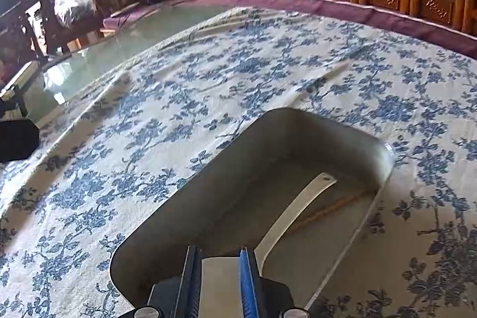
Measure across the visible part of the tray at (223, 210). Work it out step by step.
Actual span ≈ 12.8 cm
Opposite edges: (205, 167), (321, 290)
Span in pixels = √((321 − 205)² + (290 − 167)²) = 169 px
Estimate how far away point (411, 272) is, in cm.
19.3
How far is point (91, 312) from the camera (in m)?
0.22
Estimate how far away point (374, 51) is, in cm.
43.5
